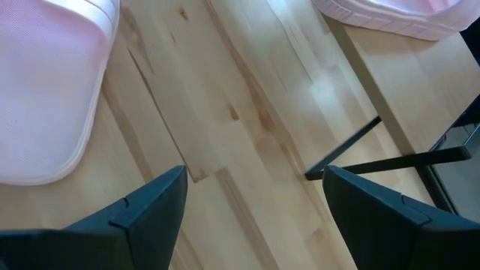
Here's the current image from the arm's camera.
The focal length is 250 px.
how much up/down does the arm need to go, in the gripper's own frame, to face the pink slide located at [57, 32] straight on
(Unit: mm) Format: JSON Use signs: + is up.

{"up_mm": 66}

I want to know how far the pink slide located at [57, 32] is from the camera. (Unit: mm) Format: JSON

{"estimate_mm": 220}

Must the jaws be moved left so they line up with the pink slide located at [57, 32]? Format: JSON

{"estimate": true}

